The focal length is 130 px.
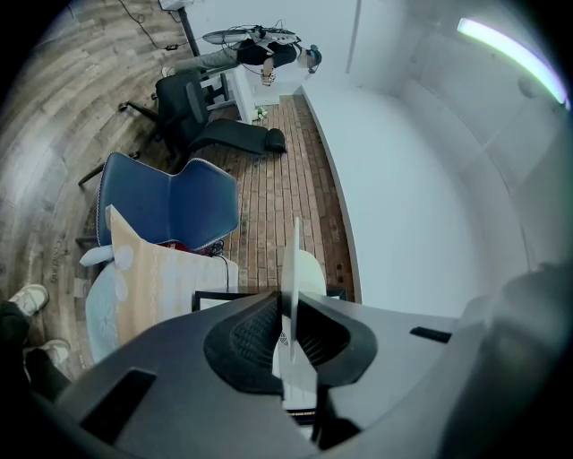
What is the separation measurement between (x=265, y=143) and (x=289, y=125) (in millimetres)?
528

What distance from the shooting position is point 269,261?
2.607 ft

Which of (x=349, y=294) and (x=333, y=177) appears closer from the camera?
(x=349, y=294)

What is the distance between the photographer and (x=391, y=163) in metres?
0.851

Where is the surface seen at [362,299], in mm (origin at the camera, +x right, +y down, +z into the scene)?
(380, 363, 578)

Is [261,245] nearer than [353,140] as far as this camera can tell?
Yes

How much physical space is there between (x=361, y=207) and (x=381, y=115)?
1420 mm

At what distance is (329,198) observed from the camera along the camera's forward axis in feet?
3.017

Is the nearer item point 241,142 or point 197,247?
point 197,247

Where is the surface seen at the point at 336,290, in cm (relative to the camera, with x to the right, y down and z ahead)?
(14.1, 17.7, 35.0)

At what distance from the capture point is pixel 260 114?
49.57 inches

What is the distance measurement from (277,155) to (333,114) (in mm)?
767

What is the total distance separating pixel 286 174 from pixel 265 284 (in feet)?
2.616

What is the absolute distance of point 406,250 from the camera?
63.8 cm

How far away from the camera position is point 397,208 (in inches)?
28.59

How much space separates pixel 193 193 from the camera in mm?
589

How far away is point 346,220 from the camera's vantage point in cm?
75.9
